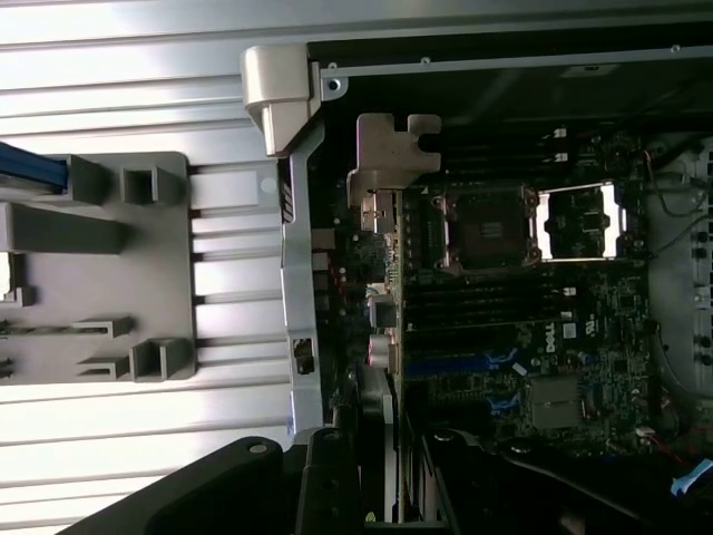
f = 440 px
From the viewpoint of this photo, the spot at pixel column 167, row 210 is 39 cm away.
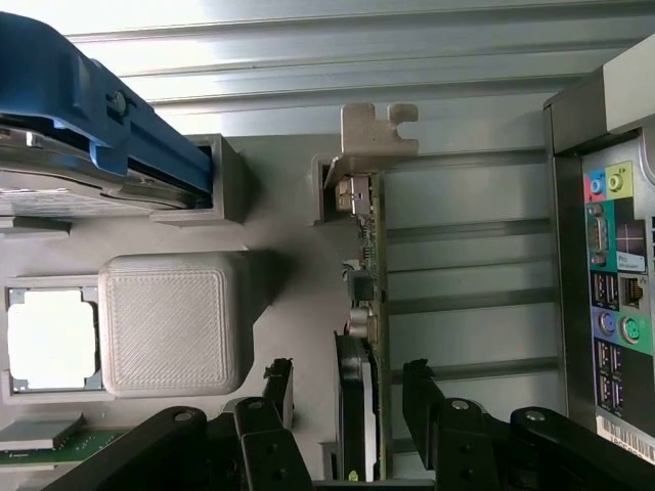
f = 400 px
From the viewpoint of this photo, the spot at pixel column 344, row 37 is 22 cm away.
